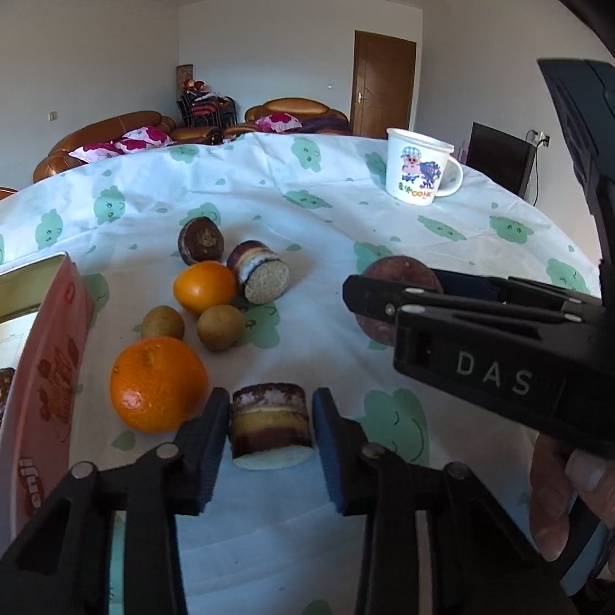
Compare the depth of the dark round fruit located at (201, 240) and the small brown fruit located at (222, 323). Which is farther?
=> dark round fruit
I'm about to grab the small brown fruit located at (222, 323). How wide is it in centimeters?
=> 2.6
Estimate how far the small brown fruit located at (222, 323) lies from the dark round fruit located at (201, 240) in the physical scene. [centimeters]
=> 9.0
